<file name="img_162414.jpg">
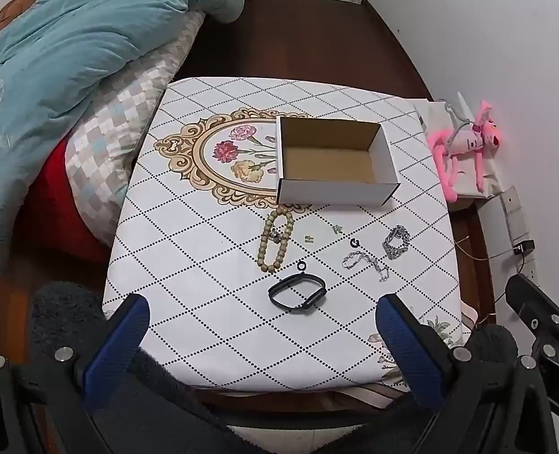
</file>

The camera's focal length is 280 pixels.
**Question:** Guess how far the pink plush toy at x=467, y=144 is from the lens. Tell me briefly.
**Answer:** Looks like 77.3 centimetres.

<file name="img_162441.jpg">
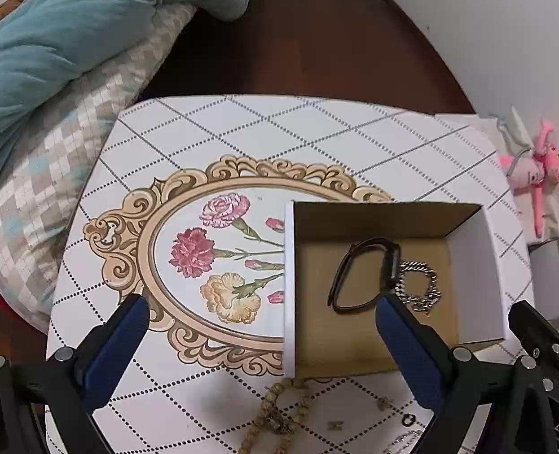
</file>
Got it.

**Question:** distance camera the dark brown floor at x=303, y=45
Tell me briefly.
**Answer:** Around 110.8 centimetres.

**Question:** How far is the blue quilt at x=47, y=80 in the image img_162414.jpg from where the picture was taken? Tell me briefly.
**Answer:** Looks like 30.1 centimetres.

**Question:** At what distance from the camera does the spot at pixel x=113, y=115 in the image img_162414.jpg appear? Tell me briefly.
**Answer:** Maybe 43.7 centimetres.

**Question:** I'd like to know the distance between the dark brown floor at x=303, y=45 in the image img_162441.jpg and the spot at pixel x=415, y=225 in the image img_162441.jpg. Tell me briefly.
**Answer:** Approximately 123.3 centimetres.

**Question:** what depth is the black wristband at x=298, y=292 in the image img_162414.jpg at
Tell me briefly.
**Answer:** Depth: 37.4 centimetres.

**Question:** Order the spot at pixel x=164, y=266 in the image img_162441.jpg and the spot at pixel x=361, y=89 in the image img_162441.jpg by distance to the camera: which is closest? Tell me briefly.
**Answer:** Closer: the spot at pixel x=164, y=266 in the image img_162441.jpg

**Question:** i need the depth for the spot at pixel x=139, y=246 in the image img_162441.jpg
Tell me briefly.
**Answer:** About 24.8 centimetres from the camera.

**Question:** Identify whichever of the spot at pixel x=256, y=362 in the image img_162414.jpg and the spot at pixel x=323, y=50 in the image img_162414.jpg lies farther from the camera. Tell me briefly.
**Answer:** The spot at pixel x=323, y=50 in the image img_162414.jpg.

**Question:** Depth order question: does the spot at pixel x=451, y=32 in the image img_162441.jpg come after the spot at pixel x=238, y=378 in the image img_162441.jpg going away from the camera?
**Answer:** Yes

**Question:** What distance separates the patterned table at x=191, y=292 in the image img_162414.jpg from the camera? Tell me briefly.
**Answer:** Close to 36.1 centimetres.

